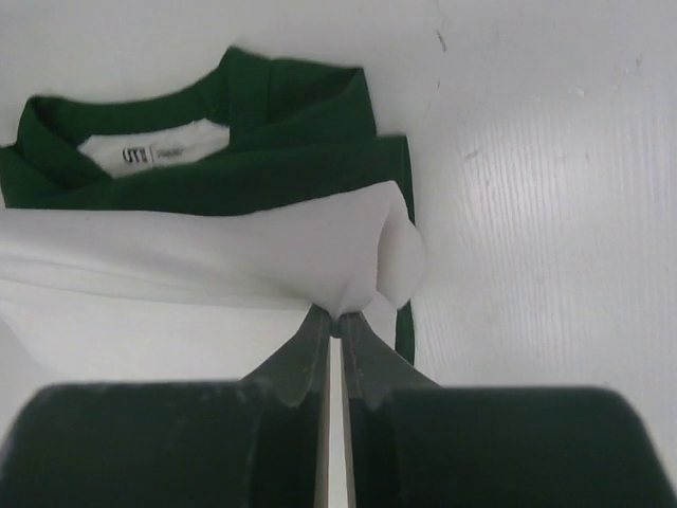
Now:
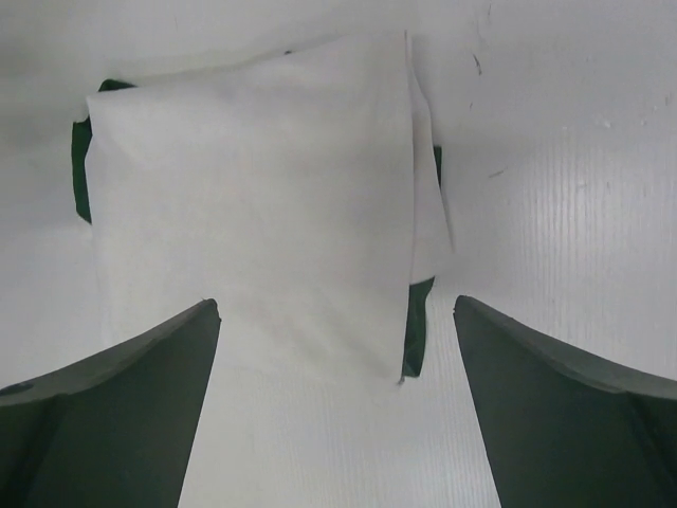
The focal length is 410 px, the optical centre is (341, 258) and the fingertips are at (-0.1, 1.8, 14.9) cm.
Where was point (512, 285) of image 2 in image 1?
[499, 268]
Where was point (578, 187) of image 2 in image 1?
[557, 160]
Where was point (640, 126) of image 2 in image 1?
[613, 91]
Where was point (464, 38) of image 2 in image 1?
[426, 14]
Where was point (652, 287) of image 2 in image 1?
[639, 253]
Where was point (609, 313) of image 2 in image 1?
[600, 285]
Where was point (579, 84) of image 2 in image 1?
[547, 52]
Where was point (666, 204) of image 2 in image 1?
[646, 168]
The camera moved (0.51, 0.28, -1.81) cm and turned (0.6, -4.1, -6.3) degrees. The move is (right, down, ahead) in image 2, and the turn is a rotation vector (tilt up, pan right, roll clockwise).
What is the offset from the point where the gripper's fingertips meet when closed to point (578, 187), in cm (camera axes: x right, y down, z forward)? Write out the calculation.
Same point in image 1: (557, 160)
Lens distortion: small
Corrected for the turn = (557, 160) rotated by (-0.6, 4.1, 6.3) degrees = (605, 187)
Parallax in x = 605 - 578 = 27 px
Pixels from centre = 605 - 341 = 264 px
Depth = (focal length * move right - pixels from centre * move ahead) / parallax = (410 * 0.51 - 264 * (-1.81)) / 27 = (209.1 - (-477.84)) / 27 = 686.94 / 27 = 25.4 cm
Right of the camera = (x - centre x) * depth / focal length = (578 - 341) * 25.4 / 410 = 14.7 cm
Down from the camera = (y - centre y) * depth / focal length = (187 - 258) * 25.4 / 410 = -4.4 cm
Offset = (right, down, depth) - fingertips = (14.7, -4.4, 25.4) - (-0.1, 1.8, 14.9) = (14.8, -6.2, 10.5) cm
Would the fingertips close on that exact spot? no
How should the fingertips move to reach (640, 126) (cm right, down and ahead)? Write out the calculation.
Same point in image 1: (613, 91)
Lens distortion: small
Corrected for the turn = (613, 91) rotated by (-0.6, 4.1, 6.3) degrees = (674, 121)
Parallax in x = 674 - 640 = 34 px
Pixels from centre = 674 - 341 = 333 px
Depth = (focal length * move right - pixels from centre * move ahead) / parallax = (410 * 0.51 - 333 * (-1.81)) / 34 = (209.1 - (-602.73)) / 34 = 811.83 / 34 = 23.9 cm
Right of the camera: about 17.7 cm
Down from the camera: about -7.8 cm
Offset = (right, down, depth) - fingertips = (17.7, -7.8, 23.9) - (-0.1, 1.8, 14.9) = (17.8, -9.6, 9.0) cm
Would the fingertips close on that exact spot? no
